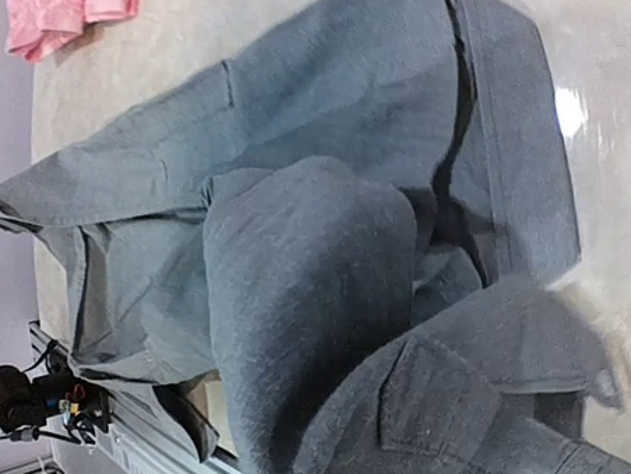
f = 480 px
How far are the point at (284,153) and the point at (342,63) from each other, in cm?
7.3 cm
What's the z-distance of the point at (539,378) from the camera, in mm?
212 mm
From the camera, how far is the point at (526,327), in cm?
22.1 cm
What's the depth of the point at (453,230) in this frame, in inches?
10.0 in
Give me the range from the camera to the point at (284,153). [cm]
31.7 cm
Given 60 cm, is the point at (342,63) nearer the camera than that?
Yes
